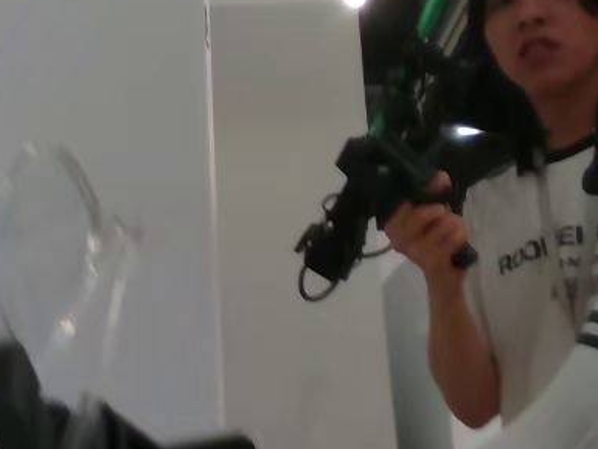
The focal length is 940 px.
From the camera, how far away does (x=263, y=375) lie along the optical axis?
6.467 feet

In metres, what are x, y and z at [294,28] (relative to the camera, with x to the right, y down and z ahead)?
(-0.010, -0.461, 2.216)

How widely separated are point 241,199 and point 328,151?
0.737ft

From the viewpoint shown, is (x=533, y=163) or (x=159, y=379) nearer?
(x=159, y=379)

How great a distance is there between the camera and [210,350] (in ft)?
2.784

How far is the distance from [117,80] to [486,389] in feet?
1.974

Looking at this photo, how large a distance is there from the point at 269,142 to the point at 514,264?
100.0 cm

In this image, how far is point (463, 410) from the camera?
3.970ft

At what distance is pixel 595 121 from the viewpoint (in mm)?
1179

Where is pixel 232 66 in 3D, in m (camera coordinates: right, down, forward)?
(-0.154, -0.369, 2.179)

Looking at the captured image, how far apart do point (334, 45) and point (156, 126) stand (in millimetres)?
1369

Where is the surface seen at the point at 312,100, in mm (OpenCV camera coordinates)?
(32, -285, 2161)

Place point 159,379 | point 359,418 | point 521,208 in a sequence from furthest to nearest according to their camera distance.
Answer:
1. point 359,418
2. point 521,208
3. point 159,379

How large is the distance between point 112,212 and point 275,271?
1178 mm

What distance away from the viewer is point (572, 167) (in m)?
1.177

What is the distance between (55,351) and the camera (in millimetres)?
820

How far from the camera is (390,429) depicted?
76.76 inches

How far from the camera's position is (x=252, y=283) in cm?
202.7

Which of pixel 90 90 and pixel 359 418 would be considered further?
pixel 359 418

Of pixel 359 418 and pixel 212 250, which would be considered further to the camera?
pixel 359 418

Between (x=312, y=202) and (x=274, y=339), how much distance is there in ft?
1.029

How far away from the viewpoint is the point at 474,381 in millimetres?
1185

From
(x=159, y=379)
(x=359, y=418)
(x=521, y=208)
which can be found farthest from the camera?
(x=359, y=418)
